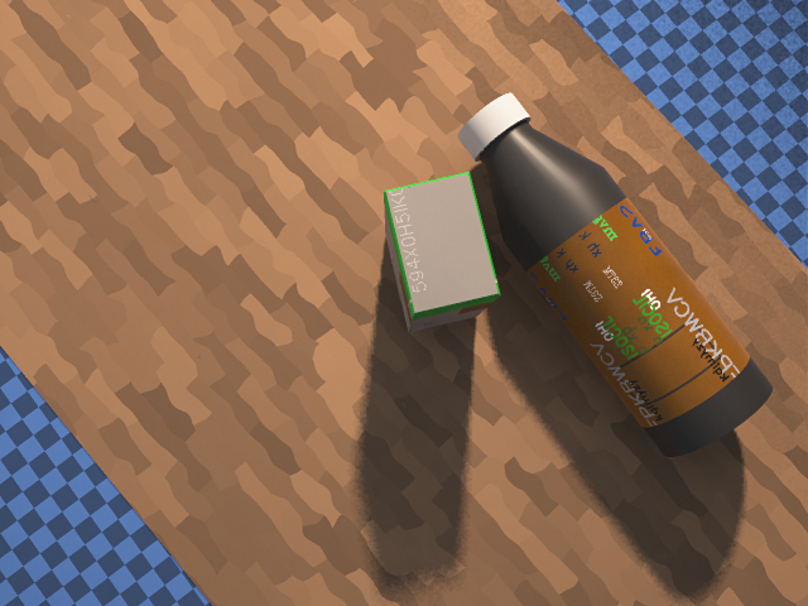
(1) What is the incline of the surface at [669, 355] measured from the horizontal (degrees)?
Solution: ~16 deg.
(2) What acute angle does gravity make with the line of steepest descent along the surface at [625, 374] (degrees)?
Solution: ~30 deg.
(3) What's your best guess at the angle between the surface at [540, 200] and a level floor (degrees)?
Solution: ~32 deg.
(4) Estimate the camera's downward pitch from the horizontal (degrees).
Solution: ~83 deg.
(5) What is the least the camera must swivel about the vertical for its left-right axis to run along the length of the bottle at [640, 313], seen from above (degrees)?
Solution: ~54 deg.
